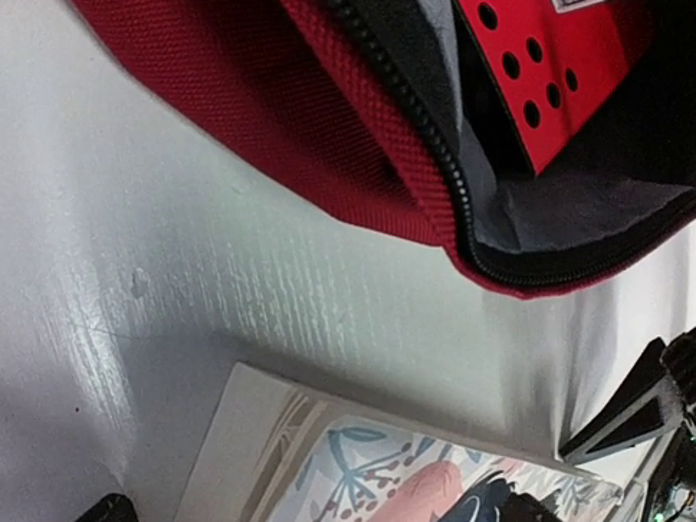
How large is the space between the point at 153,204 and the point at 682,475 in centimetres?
53.1

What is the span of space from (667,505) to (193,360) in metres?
0.52

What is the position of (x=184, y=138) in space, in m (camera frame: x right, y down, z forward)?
(-0.034, -0.026, 0.096)

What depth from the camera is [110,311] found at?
8.9 centimetres

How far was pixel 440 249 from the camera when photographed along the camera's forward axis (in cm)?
15.0

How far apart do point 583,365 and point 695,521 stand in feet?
1.19

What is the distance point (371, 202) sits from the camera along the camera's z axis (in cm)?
11.2

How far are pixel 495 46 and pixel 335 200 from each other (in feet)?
0.20

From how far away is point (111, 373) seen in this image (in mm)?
89

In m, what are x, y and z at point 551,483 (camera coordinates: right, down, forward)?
(0.071, 0.076, 0.148)

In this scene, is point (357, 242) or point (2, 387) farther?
point (357, 242)

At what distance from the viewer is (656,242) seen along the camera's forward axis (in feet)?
0.38

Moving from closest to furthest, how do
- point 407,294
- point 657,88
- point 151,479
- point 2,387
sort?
point 2,387, point 151,479, point 407,294, point 657,88

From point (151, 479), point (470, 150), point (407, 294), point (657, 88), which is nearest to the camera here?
point (151, 479)

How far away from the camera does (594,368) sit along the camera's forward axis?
0.25 metres

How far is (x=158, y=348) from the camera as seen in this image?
9.6 centimetres

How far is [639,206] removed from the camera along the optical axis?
0.13 meters

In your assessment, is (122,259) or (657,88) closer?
(122,259)

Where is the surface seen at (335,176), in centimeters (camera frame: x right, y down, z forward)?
(-0.3, -1.8, 10.6)

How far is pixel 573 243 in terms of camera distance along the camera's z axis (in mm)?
112

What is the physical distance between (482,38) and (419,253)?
0.06 m

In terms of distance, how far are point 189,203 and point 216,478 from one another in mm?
59
